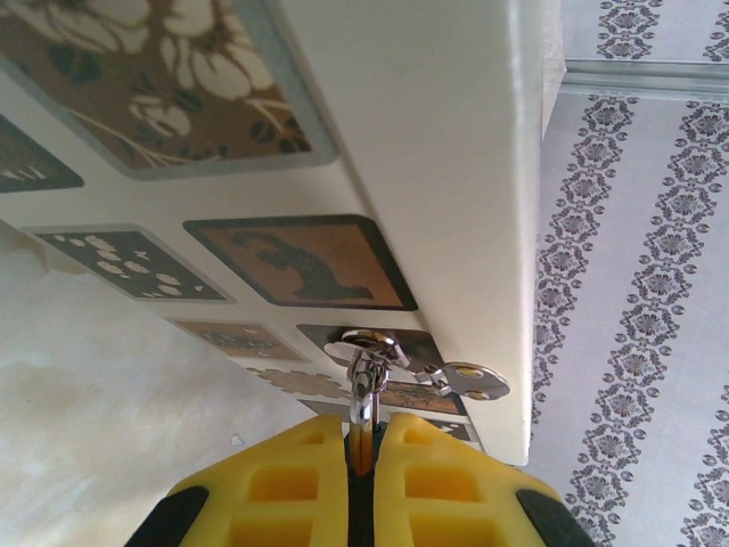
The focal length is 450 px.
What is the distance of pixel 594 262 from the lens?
0.67m

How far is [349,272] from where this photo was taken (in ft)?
0.26

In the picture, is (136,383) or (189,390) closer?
(136,383)

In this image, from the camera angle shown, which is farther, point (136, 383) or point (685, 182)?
point (685, 182)

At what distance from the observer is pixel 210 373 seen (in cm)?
19.6

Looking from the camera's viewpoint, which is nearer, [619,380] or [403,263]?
[403,263]

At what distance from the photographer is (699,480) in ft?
1.87

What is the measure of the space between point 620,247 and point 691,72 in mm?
268

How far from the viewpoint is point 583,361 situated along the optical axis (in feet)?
2.14

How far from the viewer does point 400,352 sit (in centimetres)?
10.2

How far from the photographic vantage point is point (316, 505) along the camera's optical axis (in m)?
0.06

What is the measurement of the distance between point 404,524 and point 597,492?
70.0cm

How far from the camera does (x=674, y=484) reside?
0.58m

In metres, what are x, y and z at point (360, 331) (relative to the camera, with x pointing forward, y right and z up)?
(0.100, 0.001, -0.012)

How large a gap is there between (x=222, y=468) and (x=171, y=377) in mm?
122

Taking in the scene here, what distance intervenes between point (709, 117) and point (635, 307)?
0.29 metres

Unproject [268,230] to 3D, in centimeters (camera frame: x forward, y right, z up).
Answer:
(7.4, -1.5, 0.8)
